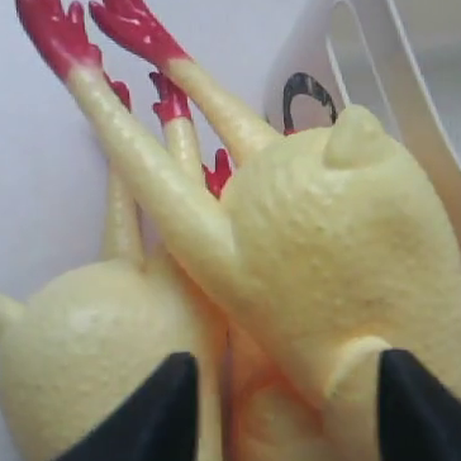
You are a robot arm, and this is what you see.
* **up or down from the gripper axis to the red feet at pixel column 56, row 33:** up
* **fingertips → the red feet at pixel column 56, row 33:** 6.4 in
